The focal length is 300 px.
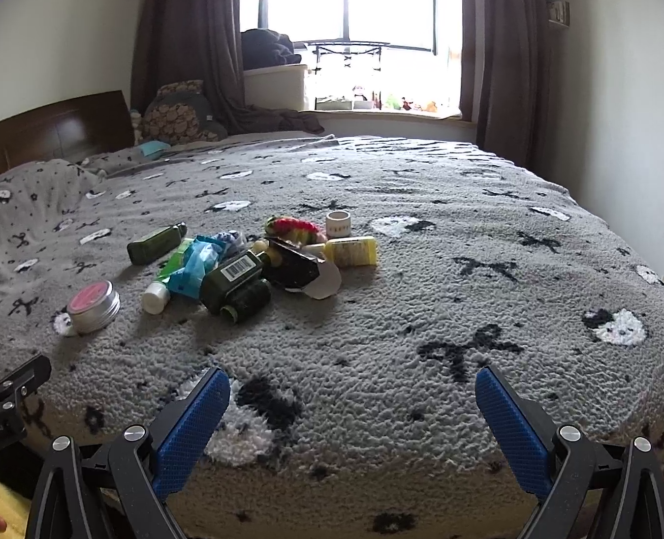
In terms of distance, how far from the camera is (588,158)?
42.68 inches

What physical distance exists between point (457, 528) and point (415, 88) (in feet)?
8.626

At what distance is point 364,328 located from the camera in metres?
0.245

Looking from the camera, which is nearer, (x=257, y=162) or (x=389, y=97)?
(x=257, y=162)

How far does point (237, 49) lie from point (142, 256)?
165.3cm

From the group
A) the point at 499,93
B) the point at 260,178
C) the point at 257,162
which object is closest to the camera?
the point at 260,178

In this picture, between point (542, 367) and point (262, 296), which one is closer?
point (542, 367)

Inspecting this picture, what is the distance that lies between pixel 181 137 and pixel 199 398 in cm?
186.2

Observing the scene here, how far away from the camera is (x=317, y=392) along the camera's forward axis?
0.620ft

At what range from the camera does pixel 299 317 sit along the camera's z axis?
265 millimetres

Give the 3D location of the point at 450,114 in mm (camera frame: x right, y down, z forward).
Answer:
(698, -947, 1561)

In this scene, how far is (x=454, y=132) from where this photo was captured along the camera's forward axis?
157.9cm

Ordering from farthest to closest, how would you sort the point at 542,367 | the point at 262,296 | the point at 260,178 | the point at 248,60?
1. the point at 248,60
2. the point at 260,178
3. the point at 262,296
4. the point at 542,367

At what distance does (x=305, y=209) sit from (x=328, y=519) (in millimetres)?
437

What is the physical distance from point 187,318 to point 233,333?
59 mm

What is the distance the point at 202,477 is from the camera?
0.153 m

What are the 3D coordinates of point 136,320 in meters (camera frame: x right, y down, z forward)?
(-0.203, 0.050, 0.262)

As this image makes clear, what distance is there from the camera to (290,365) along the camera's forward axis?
0.686 ft

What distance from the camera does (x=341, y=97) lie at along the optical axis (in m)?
1.736

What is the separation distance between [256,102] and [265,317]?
176.8 cm

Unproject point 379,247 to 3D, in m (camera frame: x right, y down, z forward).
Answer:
(0.059, -0.027, 0.373)

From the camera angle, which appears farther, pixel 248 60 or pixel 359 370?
pixel 248 60

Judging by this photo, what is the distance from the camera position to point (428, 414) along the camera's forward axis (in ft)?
0.563
